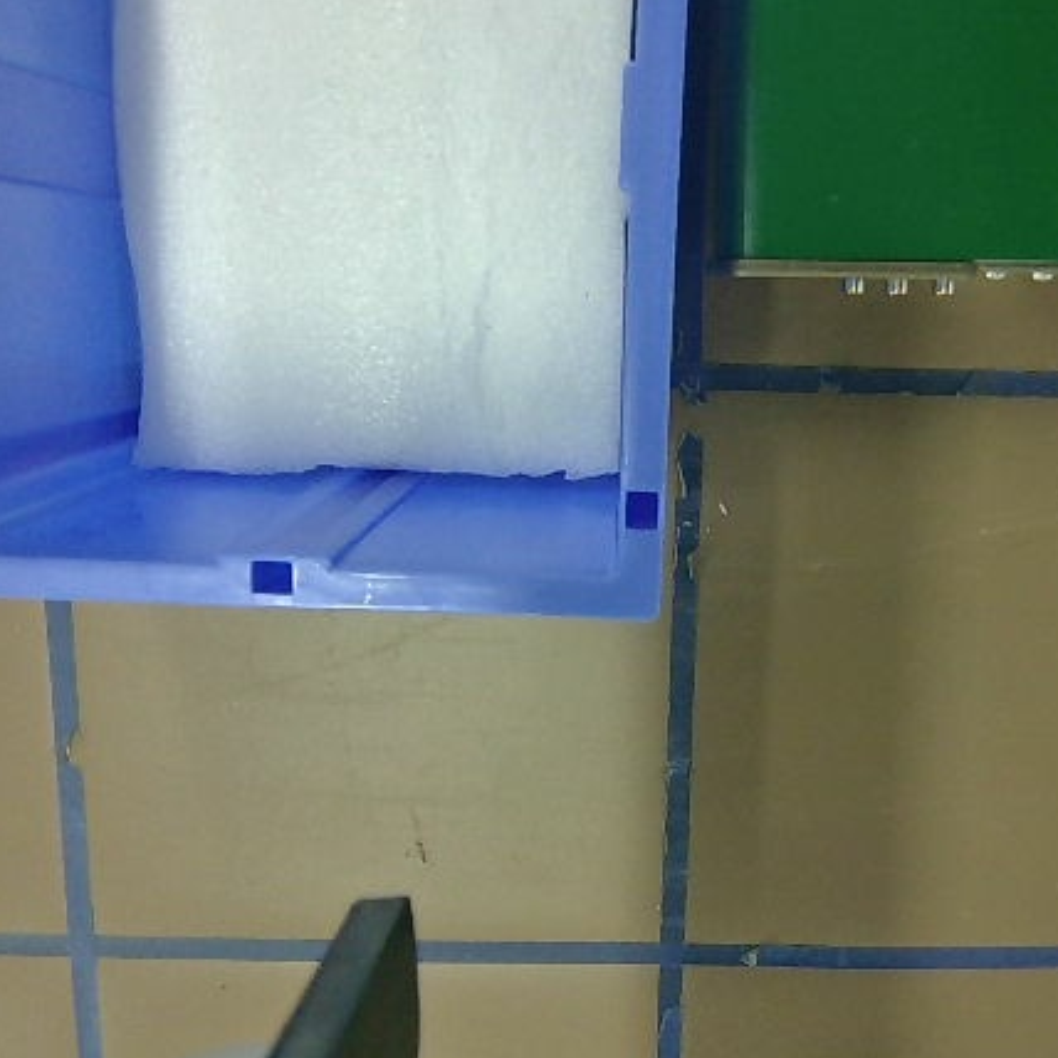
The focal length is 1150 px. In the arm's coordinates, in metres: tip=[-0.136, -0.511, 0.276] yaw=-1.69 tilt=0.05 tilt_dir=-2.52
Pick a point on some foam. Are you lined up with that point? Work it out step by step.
Foam: at (372, 97)
Going straight down, the gripper lands at: (679, 548)
Offset right in the image ~ -0.100 m
Offset up in the image ~ 0.160 m
Image right, in the arm's axes = (cos(yaw), sin(yaw)) = (cos(-1.69), sin(-1.69)) = (-0.119, -0.993)
Image up, in the arm's axes = (-sin(yaw), cos(yaw)) = (0.993, -0.119)
Move = offset right * image right + offset up * image up = -0.100 * (-0.119, -0.993) + 0.160 * (0.993, -0.119) = (0.171, 0.080) m
Goal = tip + move = (-0.136, -0.511) + (0.171, 0.080) = (0.035, -0.431) m
Length of the move = sqrt(0.171**2 + 0.080**2) = 0.189 m
Lined up (within 0.02 m)? 0.189 >= 0.02, so no
